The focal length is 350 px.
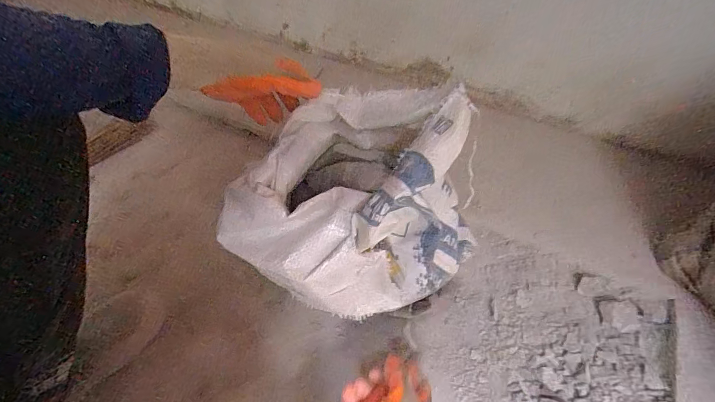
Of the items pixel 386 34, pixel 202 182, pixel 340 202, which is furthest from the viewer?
pixel 386 34

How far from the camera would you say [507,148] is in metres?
0.810

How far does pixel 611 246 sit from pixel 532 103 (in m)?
0.417

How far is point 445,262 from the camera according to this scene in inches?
19.38

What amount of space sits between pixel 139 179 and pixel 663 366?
1086 millimetres

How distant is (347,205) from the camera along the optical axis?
425mm

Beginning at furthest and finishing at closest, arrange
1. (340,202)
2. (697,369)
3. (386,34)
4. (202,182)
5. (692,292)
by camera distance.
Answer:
1. (386,34)
2. (202,182)
3. (692,292)
4. (697,369)
5. (340,202)

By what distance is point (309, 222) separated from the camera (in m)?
0.442

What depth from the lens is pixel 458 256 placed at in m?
0.505

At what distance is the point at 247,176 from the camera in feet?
1.479

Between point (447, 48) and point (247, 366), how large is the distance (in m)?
0.834

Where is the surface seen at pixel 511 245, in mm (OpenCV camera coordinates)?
(296, 86, 684)

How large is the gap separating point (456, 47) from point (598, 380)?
0.751 meters

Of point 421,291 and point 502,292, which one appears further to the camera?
point 502,292

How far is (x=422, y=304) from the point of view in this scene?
0.574 metres

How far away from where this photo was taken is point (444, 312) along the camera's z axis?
60.1cm

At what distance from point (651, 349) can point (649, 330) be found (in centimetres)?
3.3

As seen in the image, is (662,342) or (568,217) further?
(568,217)

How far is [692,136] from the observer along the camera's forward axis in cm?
80.8

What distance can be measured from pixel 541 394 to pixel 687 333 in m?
0.269

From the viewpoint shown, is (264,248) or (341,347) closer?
(264,248)

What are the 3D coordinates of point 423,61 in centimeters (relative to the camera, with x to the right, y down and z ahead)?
(18.1, -38.1, 97.0)

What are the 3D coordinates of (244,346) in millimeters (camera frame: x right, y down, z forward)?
(-183, 236, 573)
